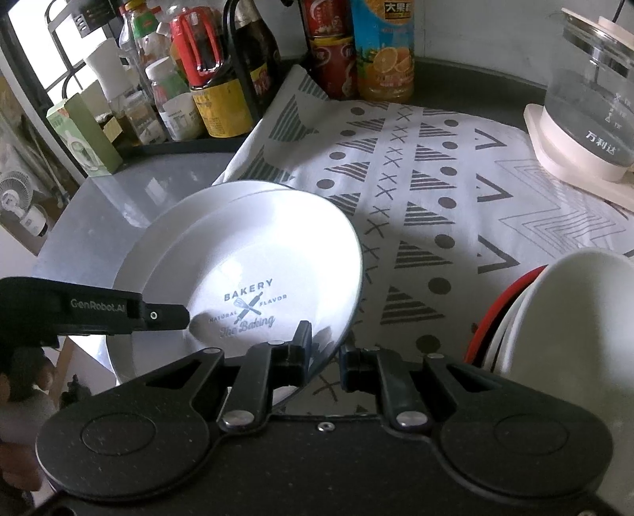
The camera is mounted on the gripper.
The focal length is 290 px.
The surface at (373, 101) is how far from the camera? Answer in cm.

The camera is 37.5 centimeters from the surface at (373, 101).

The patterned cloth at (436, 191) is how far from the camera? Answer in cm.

The camera is 28.0 centimeters from the patterned cloth at (436, 191).

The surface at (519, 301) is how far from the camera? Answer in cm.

The camera is 11.8 centimeters from the surface at (519, 301).

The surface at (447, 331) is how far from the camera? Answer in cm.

The camera is 20.7 centimeters from the surface at (447, 331).

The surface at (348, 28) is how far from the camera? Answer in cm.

The camera is 31.5 centimeters from the surface at (348, 28).

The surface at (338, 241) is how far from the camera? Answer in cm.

The camera is 17.1 centimeters from the surface at (338, 241).

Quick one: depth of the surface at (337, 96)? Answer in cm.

Around 40.1 centimeters.

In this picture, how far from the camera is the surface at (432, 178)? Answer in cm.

It's roughly 28.9 centimeters from the lens.

